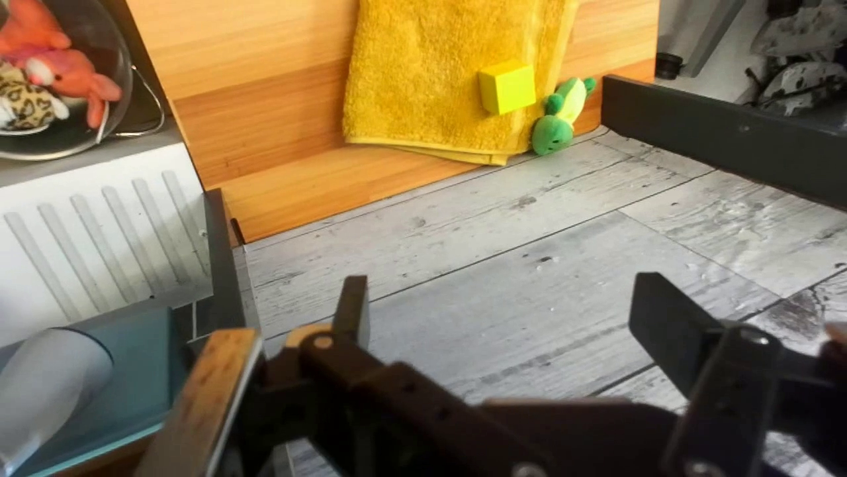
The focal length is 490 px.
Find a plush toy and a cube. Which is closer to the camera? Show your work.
Plush toy: at (556, 122), depth ≈ 38.6 cm
Cube: at (507, 87), depth ≈ 34.9 cm
Comparison: 34.9 < 38.6
Closer to the camera: cube
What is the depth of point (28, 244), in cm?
30.3
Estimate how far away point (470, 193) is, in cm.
36.8
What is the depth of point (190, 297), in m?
0.354
